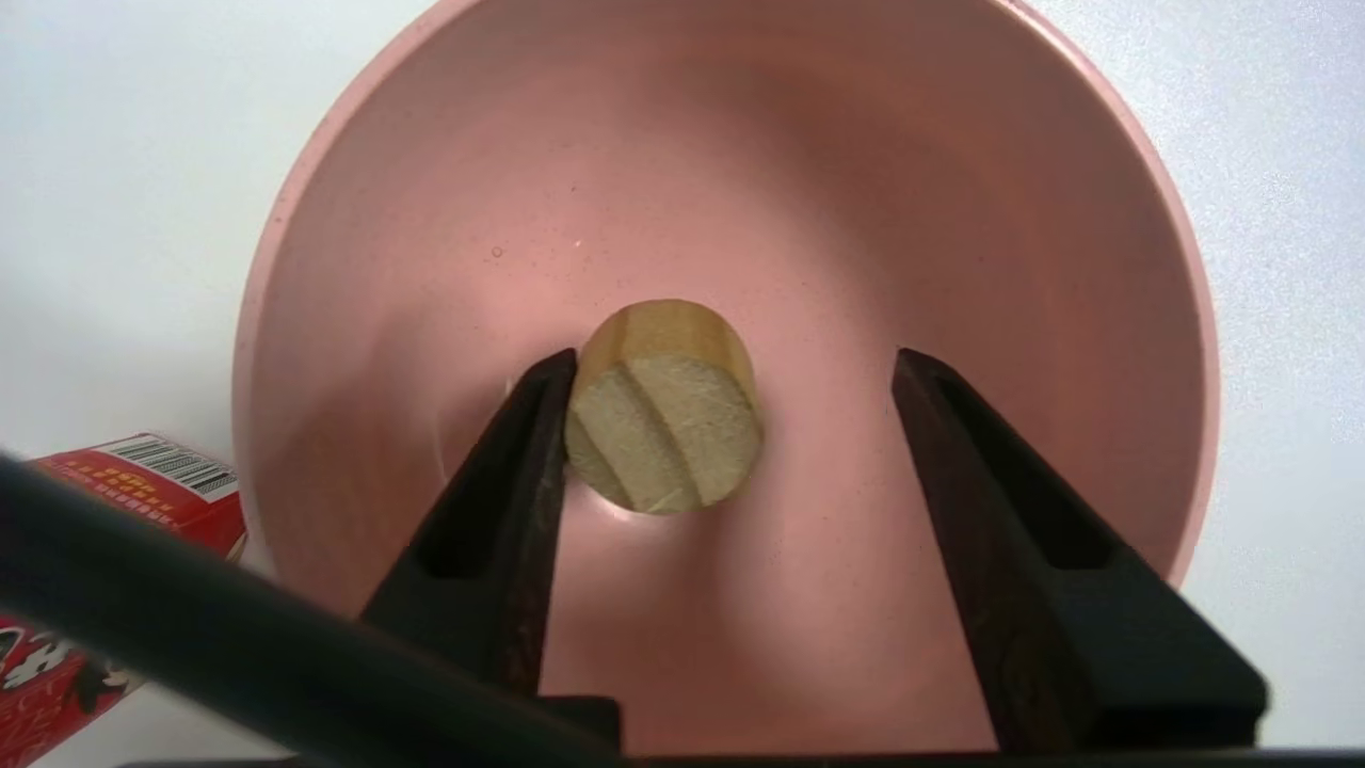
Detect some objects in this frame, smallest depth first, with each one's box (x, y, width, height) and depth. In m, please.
1. wooden cylinder block: [565, 300, 197, 214], 0.123 m
2. red box: [0, 433, 245, 335], 0.123 m
3. pink bowl: [235, 0, 982, 754], 0.145 m

